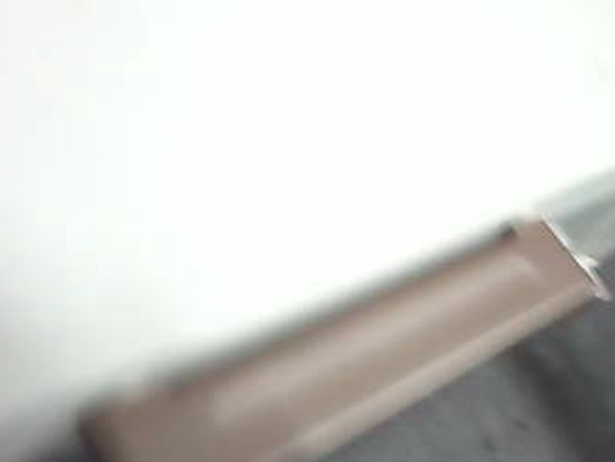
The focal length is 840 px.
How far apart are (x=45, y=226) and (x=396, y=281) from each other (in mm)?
79

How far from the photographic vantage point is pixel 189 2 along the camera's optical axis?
0.213m

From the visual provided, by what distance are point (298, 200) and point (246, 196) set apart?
12mm

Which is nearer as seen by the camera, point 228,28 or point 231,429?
point 231,429

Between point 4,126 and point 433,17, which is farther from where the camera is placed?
point 433,17

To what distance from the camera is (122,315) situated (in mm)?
162

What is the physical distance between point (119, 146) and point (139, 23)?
0.036 meters

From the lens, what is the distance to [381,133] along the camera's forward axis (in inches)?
8.27

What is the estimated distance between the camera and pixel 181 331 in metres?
0.165

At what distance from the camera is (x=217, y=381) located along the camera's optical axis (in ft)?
0.573

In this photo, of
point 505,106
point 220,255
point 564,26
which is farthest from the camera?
point 564,26

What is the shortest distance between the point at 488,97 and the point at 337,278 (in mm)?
79

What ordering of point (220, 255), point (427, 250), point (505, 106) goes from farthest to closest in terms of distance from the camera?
point (505, 106)
point (427, 250)
point (220, 255)

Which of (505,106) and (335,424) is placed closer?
(335,424)

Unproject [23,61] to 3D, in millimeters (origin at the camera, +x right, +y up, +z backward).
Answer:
(-57, 34, -186)

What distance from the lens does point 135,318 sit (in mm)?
162

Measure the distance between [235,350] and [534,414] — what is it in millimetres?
300

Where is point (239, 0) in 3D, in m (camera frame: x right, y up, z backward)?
(-0.016, 0.057, -0.219)

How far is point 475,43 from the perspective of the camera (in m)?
0.243

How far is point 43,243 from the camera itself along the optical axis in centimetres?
16.5

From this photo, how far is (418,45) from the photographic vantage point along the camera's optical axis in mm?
234

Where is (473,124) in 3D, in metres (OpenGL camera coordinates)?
(0.044, 0.029, -0.224)
